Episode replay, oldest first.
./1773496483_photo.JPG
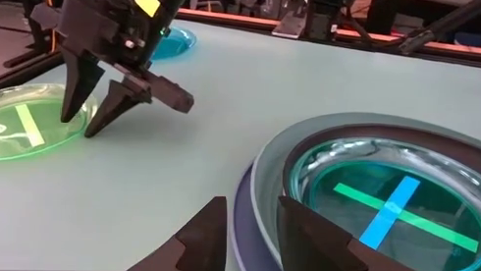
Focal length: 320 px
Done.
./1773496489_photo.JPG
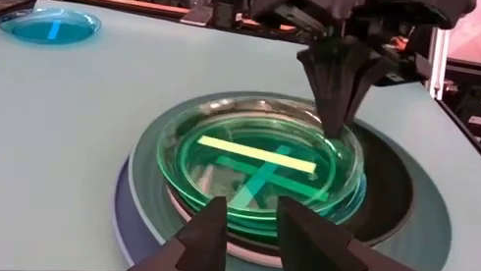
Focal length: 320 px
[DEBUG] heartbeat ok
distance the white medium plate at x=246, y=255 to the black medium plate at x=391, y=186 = 13 centimeters.
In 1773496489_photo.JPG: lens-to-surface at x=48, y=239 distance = 21 centimeters.
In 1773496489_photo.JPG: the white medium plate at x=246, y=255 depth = 18 centimeters.
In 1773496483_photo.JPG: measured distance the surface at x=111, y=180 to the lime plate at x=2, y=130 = 16 centimeters.
